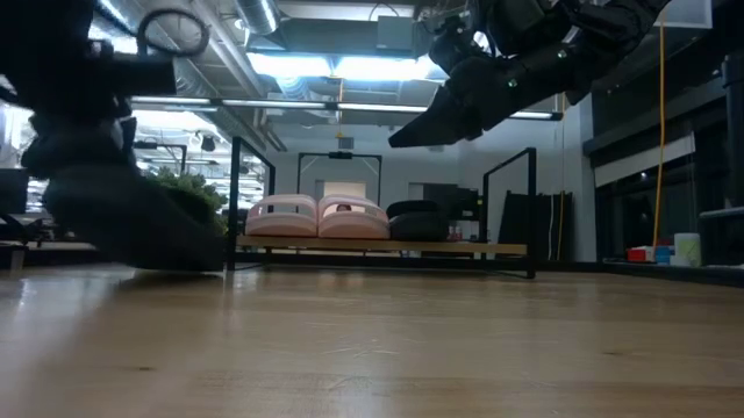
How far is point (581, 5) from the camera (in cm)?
37.8
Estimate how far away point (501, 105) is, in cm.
32.6
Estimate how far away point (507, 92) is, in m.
0.39
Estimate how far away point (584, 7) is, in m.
0.37
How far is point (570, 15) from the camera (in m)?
0.38
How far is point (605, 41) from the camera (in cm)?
38.1
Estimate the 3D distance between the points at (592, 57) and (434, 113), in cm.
17.4
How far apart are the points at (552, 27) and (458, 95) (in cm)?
13.3
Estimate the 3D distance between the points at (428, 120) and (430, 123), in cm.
0.4
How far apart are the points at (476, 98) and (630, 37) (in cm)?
19.2
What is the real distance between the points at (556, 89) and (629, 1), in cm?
10.7
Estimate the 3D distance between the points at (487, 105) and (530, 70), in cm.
10.3
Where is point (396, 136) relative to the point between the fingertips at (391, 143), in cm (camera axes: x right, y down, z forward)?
0.6, -0.6, -0.9
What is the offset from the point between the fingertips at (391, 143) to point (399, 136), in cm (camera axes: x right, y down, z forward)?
0.8, -0.6, -0.9
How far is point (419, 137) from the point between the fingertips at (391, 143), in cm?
3.3
